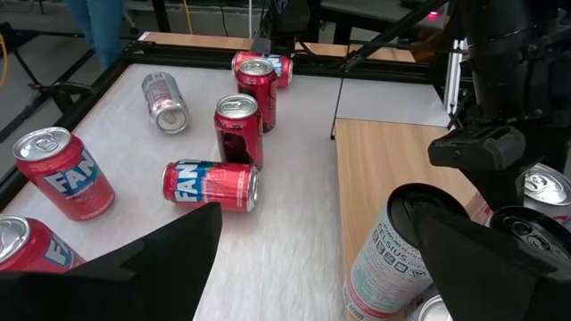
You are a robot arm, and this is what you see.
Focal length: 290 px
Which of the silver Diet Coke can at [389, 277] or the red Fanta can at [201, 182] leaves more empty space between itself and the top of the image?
the silver Diet Coke can

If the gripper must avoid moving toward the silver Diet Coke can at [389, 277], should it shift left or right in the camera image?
left

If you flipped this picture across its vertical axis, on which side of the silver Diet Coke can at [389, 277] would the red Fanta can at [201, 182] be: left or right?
right

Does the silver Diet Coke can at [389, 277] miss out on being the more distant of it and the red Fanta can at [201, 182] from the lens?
yes

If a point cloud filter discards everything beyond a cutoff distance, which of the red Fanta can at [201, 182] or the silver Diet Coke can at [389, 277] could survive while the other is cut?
the silver Diet Coke can

